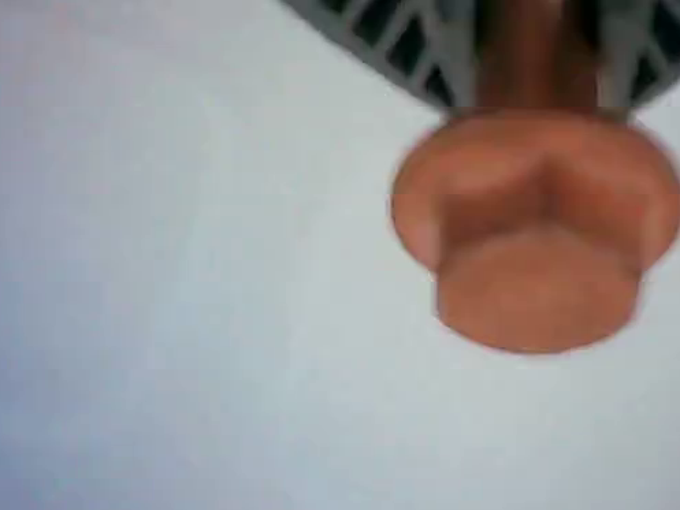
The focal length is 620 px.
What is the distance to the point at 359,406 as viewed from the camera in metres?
0.204

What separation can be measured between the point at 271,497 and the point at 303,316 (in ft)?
0.228

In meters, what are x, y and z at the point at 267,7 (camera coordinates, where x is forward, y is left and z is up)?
(0.162, 0.019, 0.065)

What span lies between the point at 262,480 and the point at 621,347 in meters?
0.126

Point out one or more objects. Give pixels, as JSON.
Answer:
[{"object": "copper bolt", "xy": [538, 231]}]

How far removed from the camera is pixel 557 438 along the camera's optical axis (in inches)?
8.08

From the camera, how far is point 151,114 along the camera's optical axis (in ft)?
0.571

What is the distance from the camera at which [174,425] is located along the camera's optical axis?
0.210 metres

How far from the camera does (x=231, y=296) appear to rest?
7.58 inches

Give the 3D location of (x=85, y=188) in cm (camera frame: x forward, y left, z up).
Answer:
(18.2, 7.3, 1.9)

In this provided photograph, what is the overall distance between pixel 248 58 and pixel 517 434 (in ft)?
0.474

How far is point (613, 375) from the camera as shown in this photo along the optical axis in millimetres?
196

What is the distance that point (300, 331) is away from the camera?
0.196 meters

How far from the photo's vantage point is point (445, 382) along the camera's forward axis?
0.200 metres

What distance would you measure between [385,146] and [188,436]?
11.6 cm
